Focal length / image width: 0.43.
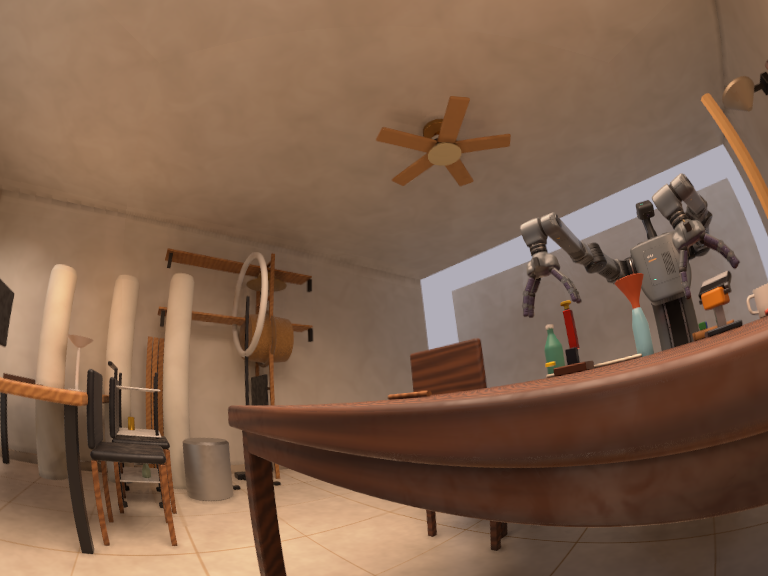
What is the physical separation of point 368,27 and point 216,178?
1913 mm

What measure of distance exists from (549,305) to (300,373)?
386.2 centimetres

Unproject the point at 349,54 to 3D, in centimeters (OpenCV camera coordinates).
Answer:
(-21.4, -144.6, 170.8)

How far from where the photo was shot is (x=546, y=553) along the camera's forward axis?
0.935 metres

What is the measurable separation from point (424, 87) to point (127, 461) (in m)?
2.804

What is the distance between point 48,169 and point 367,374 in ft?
14.917

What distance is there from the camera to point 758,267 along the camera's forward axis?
2320 mm

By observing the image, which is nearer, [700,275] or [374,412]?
[374,412]

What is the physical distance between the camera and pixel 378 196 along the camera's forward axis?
3.276m

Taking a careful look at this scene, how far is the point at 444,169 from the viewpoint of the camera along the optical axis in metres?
2.921

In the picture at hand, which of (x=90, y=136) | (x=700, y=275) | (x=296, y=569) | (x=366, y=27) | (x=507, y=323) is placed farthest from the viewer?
(x=507, y=323)

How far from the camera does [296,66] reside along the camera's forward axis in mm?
1742

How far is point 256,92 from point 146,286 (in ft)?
7.553

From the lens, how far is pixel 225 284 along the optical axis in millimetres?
3496

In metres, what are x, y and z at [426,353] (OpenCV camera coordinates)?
(0.204, 0.314, 1.570)

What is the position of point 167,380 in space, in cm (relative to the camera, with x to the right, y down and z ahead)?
(-181.5, 77.5, 231.3)

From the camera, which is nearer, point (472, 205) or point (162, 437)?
point (162, 437)

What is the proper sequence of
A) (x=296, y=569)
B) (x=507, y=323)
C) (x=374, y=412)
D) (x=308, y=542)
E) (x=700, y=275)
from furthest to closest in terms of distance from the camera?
1. (x=507, y=323)
2. (x=700, y=275)
3. (x=308, y=542)
4. (x=296, y=569)
5. (x=374, y=412)

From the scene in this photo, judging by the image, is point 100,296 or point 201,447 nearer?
point 201,447

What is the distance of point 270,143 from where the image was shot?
238.7 cm

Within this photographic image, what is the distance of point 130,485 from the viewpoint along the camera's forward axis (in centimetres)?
182.8

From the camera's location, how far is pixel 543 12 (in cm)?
136.2

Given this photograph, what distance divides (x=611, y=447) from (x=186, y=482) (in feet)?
9.064
